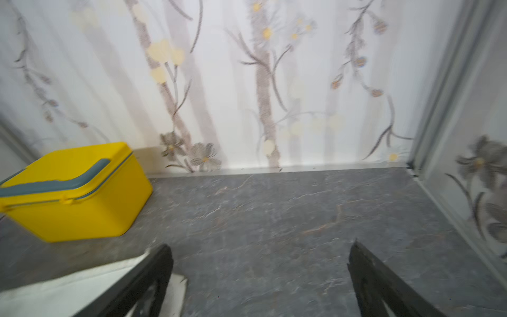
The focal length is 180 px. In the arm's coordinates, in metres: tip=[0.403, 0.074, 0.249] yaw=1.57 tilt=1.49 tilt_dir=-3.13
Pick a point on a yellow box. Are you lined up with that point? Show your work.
Yellow box: pixel (80, 194)
Where the gripper would land if lowered straight down: below the image
Gap right in the image ≈ -0.353 m
Gap up in the image ≈ 0.192 m
Image right, in the arm's axes = (cos(yaw), sin(yaw)) = (cos(1.57), sin(1.57)) = (0.001, 1.000)
Image up, in the arm's axes = (-sin(yaw), cos(yaw)) = (-1.000, 0.001)
Move = gap right * image right + gap up * image up = -0.353 * (0.001, 1.000) + 0.192 * (-1.000, 0.001) = (-0.192, -0.353) m
Target = tip + move = (0.403, 0.074) + (-0.192, -0.353) = (0.211, -0.279) m
Length of the move = sqrt((-0.192)^2 + (-0.353)^2) = 0.402 m
Lined up (within 0.02 m)? 0.402 >= 0.02, so no
